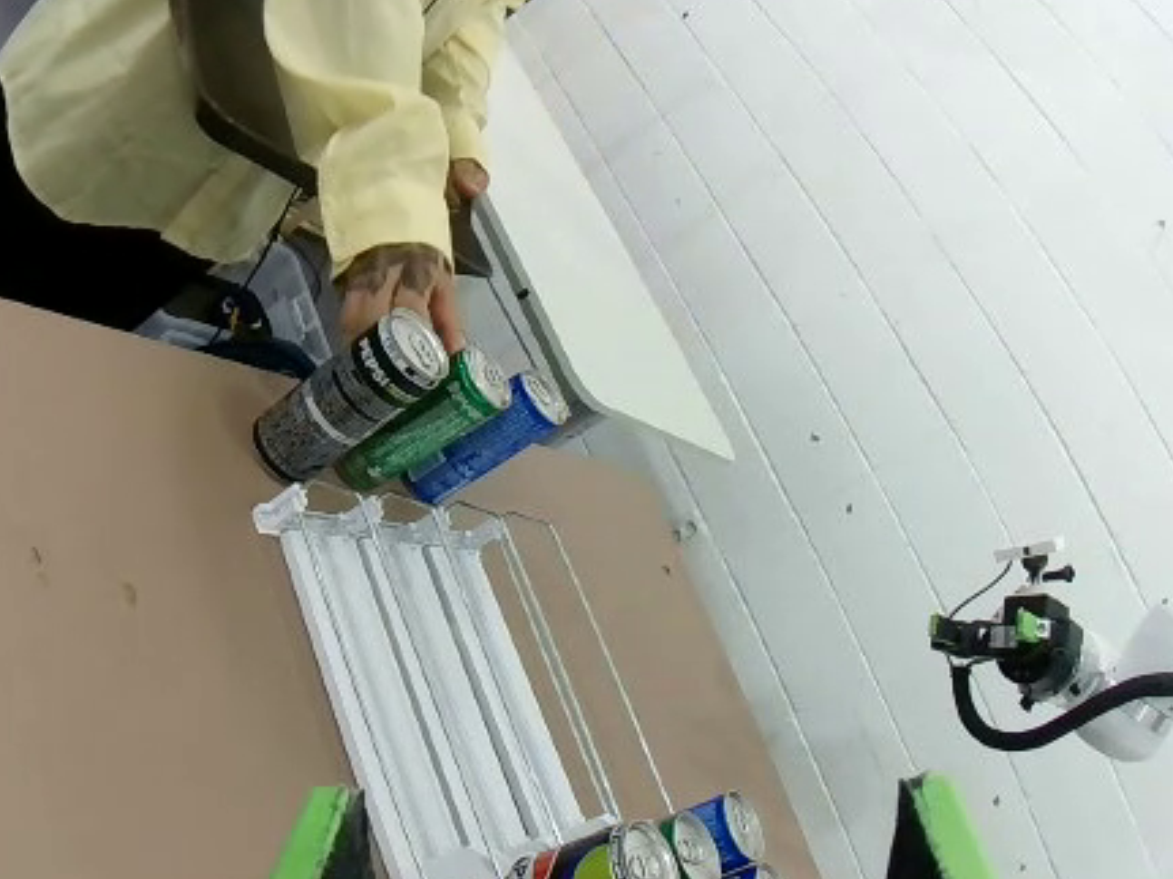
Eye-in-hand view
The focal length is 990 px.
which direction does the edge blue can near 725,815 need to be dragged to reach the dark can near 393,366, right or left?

Left

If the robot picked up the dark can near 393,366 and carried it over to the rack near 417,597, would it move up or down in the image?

Down

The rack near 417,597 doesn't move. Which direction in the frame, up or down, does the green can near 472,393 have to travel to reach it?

Down

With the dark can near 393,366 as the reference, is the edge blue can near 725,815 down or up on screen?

Down

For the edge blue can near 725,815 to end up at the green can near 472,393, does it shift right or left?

Left

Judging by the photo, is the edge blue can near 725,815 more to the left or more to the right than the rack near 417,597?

Right

